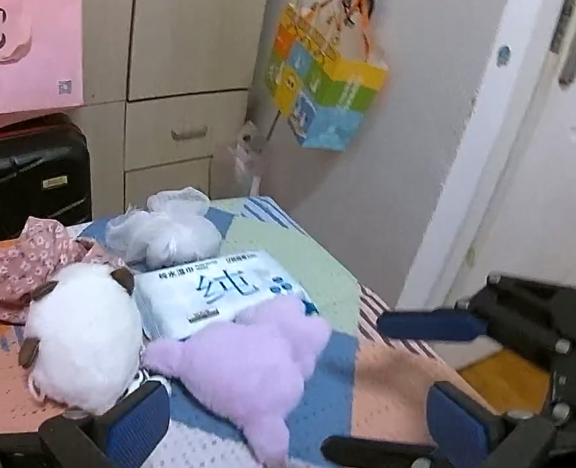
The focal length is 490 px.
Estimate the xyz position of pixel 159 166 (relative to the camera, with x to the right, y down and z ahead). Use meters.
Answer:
(-0.332, -0.179, 1.244)

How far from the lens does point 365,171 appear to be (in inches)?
38.69

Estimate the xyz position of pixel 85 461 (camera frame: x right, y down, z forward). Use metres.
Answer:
(-0.038, 0.041, 0.078)

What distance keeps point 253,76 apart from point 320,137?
42.8cm

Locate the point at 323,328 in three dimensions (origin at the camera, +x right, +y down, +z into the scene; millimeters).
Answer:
(24, 64, 328)

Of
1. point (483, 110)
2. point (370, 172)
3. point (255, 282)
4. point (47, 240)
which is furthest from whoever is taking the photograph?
point (370, 172)

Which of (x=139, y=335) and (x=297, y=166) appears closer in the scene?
(x=139, y=335)

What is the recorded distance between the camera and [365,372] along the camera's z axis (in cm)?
33.9

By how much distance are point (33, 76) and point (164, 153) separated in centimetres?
49.0

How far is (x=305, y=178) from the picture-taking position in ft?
3.82

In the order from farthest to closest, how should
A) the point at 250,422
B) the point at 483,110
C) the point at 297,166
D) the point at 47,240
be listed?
the point at 297,166 > the point at 483,110 > the point at 47,240 > the point at 250,422

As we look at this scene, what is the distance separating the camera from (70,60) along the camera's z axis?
0.80 meters

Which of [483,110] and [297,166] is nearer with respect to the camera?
[483,110]

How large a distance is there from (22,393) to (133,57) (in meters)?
0.93

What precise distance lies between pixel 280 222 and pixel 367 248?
57.0 cm

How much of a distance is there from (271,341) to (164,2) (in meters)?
0.95

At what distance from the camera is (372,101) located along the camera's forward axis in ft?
3.02

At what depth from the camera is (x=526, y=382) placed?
50.52 inches

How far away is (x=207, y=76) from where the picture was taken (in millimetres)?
1181

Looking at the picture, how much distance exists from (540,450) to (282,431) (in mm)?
202

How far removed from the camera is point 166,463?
248mm

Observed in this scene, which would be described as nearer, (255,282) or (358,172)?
(255,282)

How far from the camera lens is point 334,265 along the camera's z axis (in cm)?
44.4
